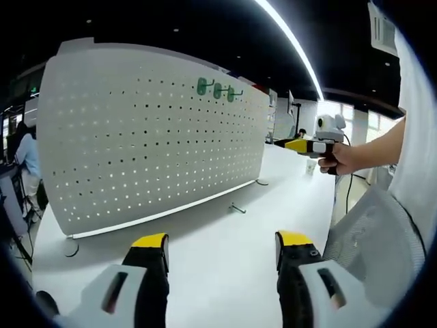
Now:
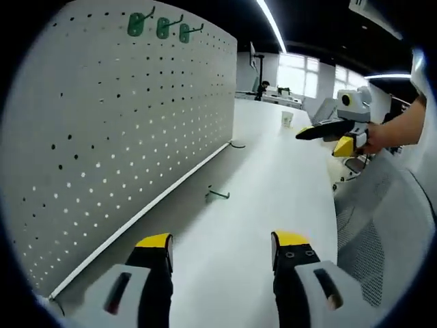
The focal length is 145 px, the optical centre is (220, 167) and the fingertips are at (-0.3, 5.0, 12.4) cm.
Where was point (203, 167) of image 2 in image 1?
[229, 192]
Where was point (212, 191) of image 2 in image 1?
[233, 206]
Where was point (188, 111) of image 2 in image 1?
[223, 150]
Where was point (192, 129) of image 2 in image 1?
[223, 163]
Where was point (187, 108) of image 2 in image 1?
[222, 148]
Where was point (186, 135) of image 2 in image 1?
[217, 167]
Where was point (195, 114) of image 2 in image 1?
[227, 153]
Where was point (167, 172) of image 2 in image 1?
[192, 191]
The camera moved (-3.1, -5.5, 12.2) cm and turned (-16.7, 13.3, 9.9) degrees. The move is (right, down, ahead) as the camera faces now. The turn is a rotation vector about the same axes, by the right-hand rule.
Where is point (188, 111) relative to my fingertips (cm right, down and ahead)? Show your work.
Same point in image 1: (223, 150)
Lens distortion: small
Corrected for the turn = (223, 150) rotated by (16.7, -13.3, -9.9) degrees = (180, 106)
Parallax in x = 180 - 188 = -8 px, too small to triangulate
Estimated depth ≈ 27.2 cm
Right of the camera ≈ -6.5 cm
Down from the camera ≈ -11.3 cm
Offset = (right, down, depth) - fingertips = (-6.5, -11.3, 27.2) - (-0.3, 5.0, 12.4) = (-6.2, -16.3, 14.8) cm
Between the fingers? no
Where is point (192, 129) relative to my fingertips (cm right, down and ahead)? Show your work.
Same point in image 1: (223, 163)
Lens distortion: small
Corrected for the turn = (223, 163) rotated by (16.7, -13.3, -9.9) degrees = (183, 121)
Parallax in x = 183 - 192 = -9 px, too small to triangulate
Estimated depth ≈ 30.2 cm
Right of the camera ≈ -6.2 cm
Down from the camera ≈ -8.1 cm
Offset = (right, down, depth) - fingertips = (-6.2, -8.1, 30.2) - (-0.3, 5.0, 12.4) = (-5.9, -13.1, 17.8) cm
Between the fingers? no
